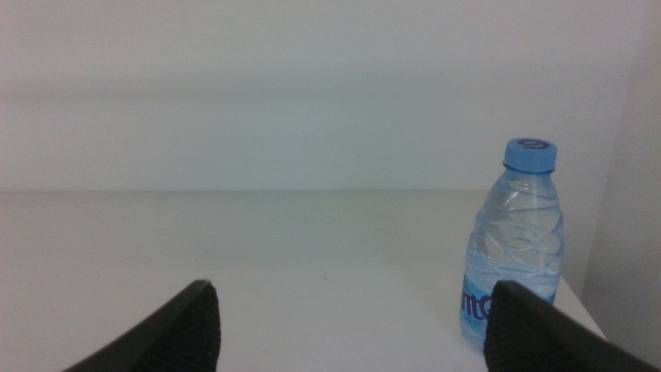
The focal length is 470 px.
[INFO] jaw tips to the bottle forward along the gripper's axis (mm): 184
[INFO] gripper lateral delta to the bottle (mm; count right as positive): 119
